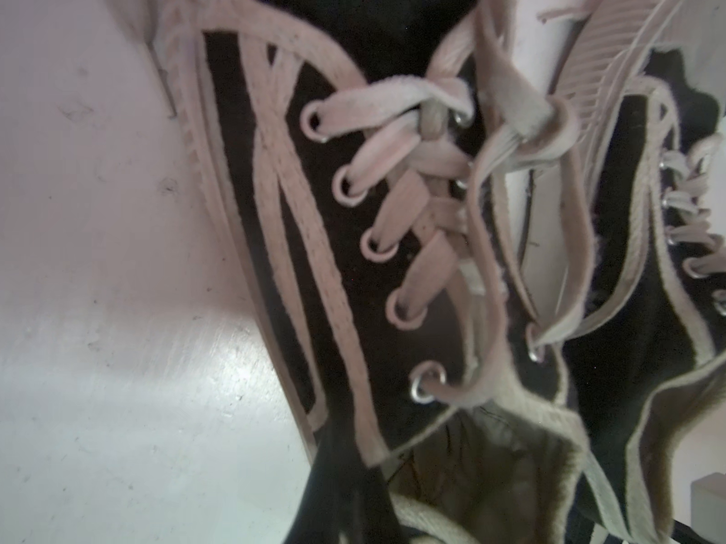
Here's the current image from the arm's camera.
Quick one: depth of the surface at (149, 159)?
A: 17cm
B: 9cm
B
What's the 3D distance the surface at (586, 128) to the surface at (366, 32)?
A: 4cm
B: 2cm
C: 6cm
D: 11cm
D
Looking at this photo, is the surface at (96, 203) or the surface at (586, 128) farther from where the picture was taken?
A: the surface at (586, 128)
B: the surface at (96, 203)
A
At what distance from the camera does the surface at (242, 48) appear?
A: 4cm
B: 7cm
B
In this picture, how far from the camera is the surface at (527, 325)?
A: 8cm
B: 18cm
A
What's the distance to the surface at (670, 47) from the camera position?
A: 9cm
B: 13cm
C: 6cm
B
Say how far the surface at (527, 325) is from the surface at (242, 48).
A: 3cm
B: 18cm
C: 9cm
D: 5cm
C
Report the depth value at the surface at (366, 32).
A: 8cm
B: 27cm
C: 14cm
A
